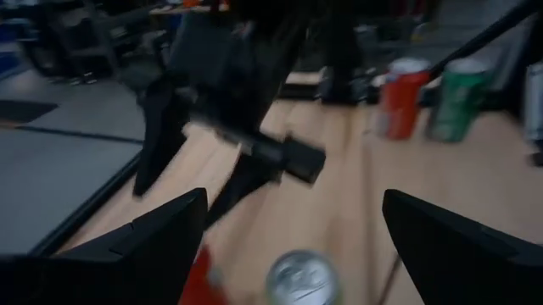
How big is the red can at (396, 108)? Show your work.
Physical size: about 13.6 cm
Edges: (388, 138), (412, 57)
Size in the image = sqrt((412 - 388)^2 + (138 - 57)^2) = 84 px
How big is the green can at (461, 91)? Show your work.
Physical size: about 13.5 cm
Edges: (446, 141), (472, 58)
Size in the image = sqrt((472 - 446)^2 + (141 - 58)^2) = 87 px
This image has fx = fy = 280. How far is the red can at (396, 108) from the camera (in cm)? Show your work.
Distance from the camera = focal length * physical size / size in the image = 280 * 13.6 / 84 = 45.3 cm
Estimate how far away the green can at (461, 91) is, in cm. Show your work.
Distance from the camera = focal length * physical size / size in the image = 280 * 13.5 / 87 = 43.4 cm
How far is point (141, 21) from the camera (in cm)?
352.3
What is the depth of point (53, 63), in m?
3.57
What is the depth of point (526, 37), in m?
0.53
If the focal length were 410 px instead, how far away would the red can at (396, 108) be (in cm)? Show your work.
Distance from the camera = focal length * physical size / size in the image = 410 * 13.6 / 84 = 66.4 cm
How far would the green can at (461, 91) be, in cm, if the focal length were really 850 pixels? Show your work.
Distance from the camera = focal length * physical size / size in the image = 850 * 13.5 / 87 = 131.9 cm
